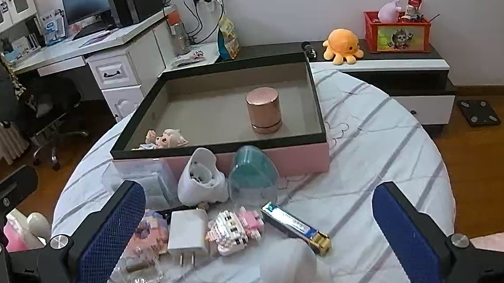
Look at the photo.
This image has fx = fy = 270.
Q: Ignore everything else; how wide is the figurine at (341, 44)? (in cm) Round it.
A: My estimate is 16 centimeters.
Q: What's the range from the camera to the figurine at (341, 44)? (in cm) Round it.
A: I'd estimate 119 centimeters.
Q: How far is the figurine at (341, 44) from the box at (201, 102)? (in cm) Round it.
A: Estimated: 89 centimeters.
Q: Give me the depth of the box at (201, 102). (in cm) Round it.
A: About 50 centimeters.
